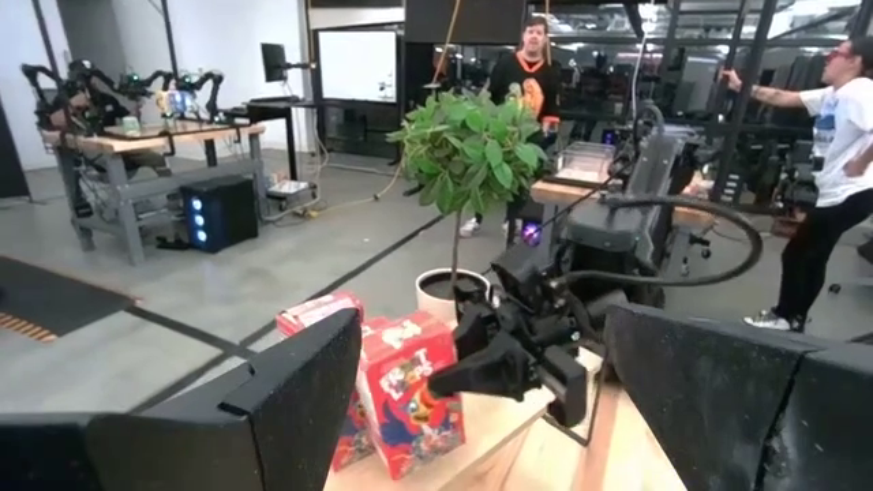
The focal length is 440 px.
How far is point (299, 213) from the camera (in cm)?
360.5
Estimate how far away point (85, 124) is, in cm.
234.9
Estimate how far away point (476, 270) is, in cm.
275.0
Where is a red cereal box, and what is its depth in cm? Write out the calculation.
Pixel: (416, 420)
Edge pixels: (393, 321), (431, 458)
Span in the image = √((431 - 393)² + (458 - 321)²) = 142 px
Physical span ≈ 13.2 cm
Distance = focal length · physical span / span in the image = 440 · 13.2 / 142 = 40.9 cm
